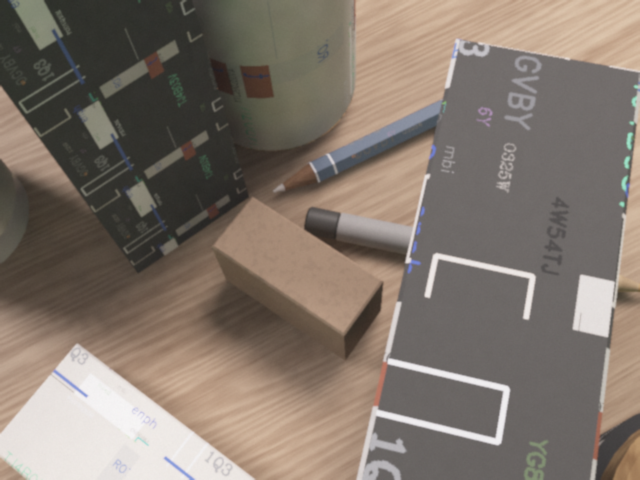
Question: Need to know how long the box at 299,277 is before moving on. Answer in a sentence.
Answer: The longest side of the box at 299,277 is approximately 67 mm.

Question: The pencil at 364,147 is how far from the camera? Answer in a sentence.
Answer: The pencil at 364,147 lies at roughly 344 mm from the camera.

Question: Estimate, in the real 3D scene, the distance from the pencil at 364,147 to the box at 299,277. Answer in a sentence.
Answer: The Euclidean distance from the pencil at 364,147 to the box at 299,277 measures 78 mm.

